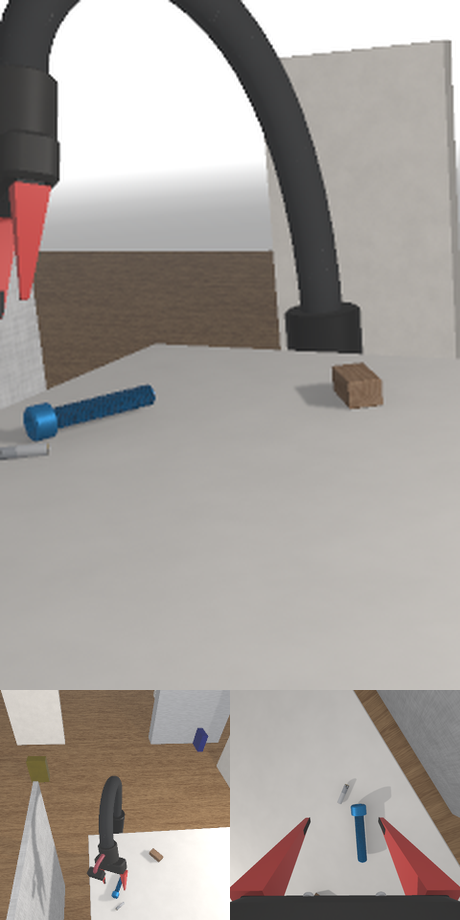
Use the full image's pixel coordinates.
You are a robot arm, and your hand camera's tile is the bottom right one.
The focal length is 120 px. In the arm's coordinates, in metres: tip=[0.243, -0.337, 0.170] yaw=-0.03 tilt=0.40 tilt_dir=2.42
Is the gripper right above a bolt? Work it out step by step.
Bolt: pixel (359, 830)
Where the gripper would land: (361, 802)
Gap right in the picture ~ 0.003 m
Gap up in the picture ~ -0.052 m
Picture right, in the arm's axes = (cos(yaw), sin(yaw)) = (cos(-0.03), sin(-0.03)) = (1.000, -0.030)
Picture up, in the arm's axes = (-sin(yaw), cos(yaw)) = (0.030, 1.000)
Move = gap right * picture right + gap up * picture up = 0.003 * (1.000, -0.030) + (-0.052) * (0.030, 1.000) = (0.001, -0.052) m
Target = tip + move = (0.243, -0.337) + (0.001, -0.052) = (0.244, -0.389) m
Distance to move = sqrt(0.001**2 + (-0.052)**2) = 0.052 m
Lined up (within 0.02 m)? 0.052 >= 0.02, so no
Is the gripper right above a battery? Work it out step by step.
Battery: pixel (342, 793)
Where the gripper would land: (361, 802)
Gap right in the picture ~ -0.038 m
Gap up in the picture ~ 0.020 m
Picture right, in the arm's axes = (cos(yaw), sin(yaw)) = (cos(-0.03), sin(-0.03)) = (1.000, -0.030)
Picture up, in the arm's axes = (-sin(yaw), cos(yaw)) = (0.030, 1.000)
Move = gap right * picture right + gap up * picture up = -0.038 * (1.000, -0.030) + 0.020 * (0.030, 1.000) = (-0.037, 0.021) m
Target = tip + move = (0.243, -0.337) + (-0.037, 0.021) = (0.206, -0.316) m
Distance to move = sqrt((-0.037)**2 + 0.021**2) = 0.043 m
Lined up (within 0.02 m)? 0.043 >= 0.02, so no
